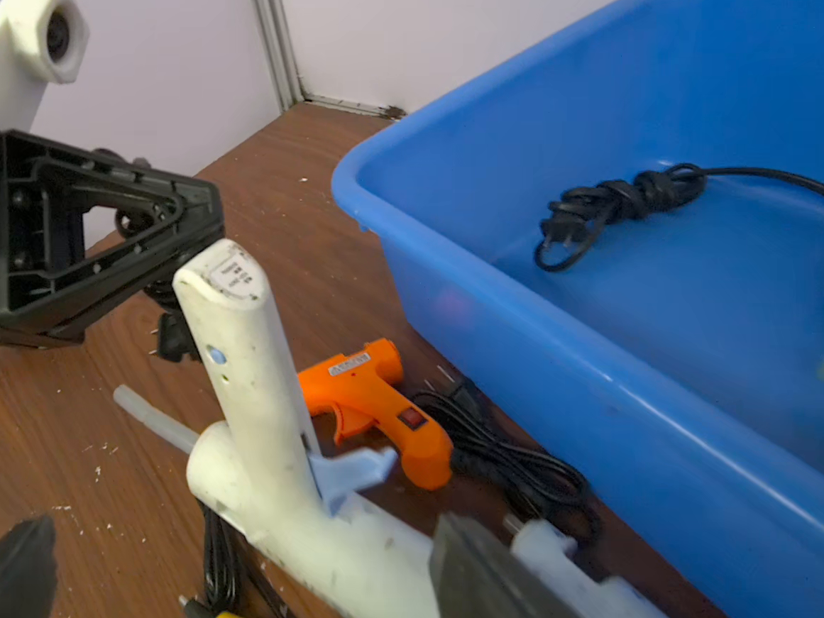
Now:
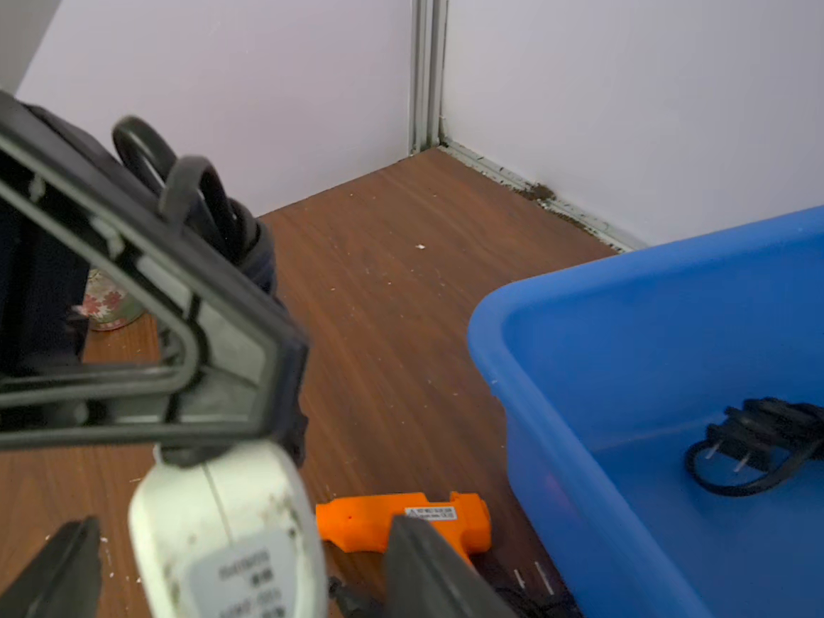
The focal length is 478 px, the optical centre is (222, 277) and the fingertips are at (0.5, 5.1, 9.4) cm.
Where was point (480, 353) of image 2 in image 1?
[354, 206]
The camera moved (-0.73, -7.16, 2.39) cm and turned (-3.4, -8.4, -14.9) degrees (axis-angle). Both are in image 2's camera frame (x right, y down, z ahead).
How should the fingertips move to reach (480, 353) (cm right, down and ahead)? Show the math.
Match in image 1: (354, 206)
Lens distortion: small
With the camera's turn undone = (354, 206) rotated by (3.4, 8.4, 14.9) degrees = (453, 221)
Parallax in y = 221 - 353 = -132 px
Pixels from centre = 221 - 277 = -56 px
Depth = (focal length · move down - pixels from centre · move ahead) / parallax = (478 · (-7.16) - (-56) · 2.39) / (-132) = (-3422.48 - (-133.84)) / (-132) = -3288.64 / (-132) = 24.9 cm
Right of the camera ≈ 13.4 cm
Down from the camera ≈ 3.7 cm
From the fingertips = (right, down, depth) - fingertips = (13.4, 3.7, 24.9) - (0.5, 5.1, 9.4) = (12.9, -1.4, 15.5) cm
If I closed now, would that point be between the fingertips? no
